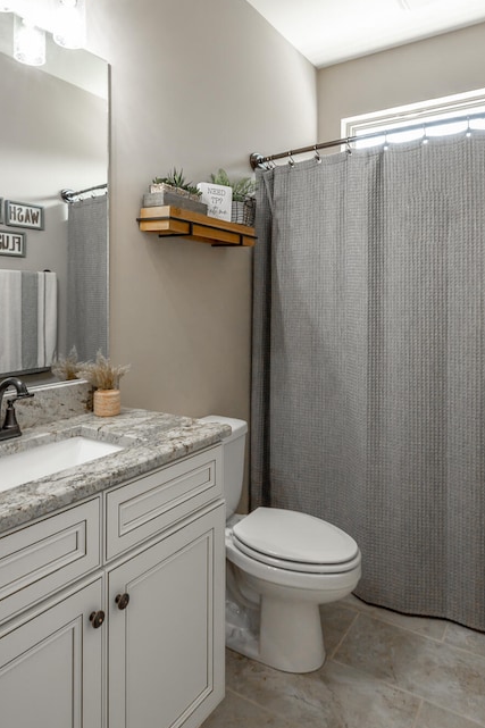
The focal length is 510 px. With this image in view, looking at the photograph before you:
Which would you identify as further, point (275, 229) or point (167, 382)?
point (275, 229)

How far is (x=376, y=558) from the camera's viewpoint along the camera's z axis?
2257mm

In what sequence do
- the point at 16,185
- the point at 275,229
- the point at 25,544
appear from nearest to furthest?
1. the point at 25,544
2. the point at 16,185
3. the point at 275,229

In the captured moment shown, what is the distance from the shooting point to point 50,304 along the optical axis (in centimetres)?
151

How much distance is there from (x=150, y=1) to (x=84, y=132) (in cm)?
66

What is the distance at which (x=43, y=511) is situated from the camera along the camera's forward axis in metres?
0.96

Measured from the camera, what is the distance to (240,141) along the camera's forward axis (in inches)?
89.7

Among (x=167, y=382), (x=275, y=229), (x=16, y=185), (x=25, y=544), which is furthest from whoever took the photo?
(x=275, y=229)

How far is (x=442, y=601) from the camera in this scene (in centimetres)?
218

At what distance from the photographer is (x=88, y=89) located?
152 centimetres

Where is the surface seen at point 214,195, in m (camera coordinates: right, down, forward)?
(-0.11, -0.68, 1.95)

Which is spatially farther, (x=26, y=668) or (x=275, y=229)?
(x=275, y=229)

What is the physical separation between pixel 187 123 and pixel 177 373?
1.02 metres

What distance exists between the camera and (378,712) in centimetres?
173

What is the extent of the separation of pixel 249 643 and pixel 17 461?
1.21 m

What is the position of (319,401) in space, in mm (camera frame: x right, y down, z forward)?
(352, 157, 2372)

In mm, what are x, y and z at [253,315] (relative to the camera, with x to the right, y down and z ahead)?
(54, -254, 2496)

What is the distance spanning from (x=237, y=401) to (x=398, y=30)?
6.92 ft

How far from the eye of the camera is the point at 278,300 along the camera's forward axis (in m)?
2.43

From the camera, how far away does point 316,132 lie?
9.69 feet

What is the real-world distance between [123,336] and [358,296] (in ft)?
3.37

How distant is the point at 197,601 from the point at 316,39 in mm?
2731

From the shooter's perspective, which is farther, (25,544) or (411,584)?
(411,584)
